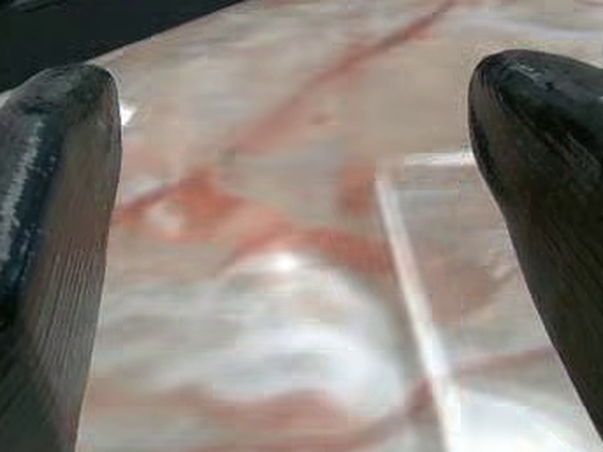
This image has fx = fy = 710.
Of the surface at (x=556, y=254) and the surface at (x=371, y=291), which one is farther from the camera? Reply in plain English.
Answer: The surface at (x=371, y=291) is deeper.
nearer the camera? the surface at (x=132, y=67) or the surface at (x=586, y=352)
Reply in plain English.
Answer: The surface at (x=586, y=352).
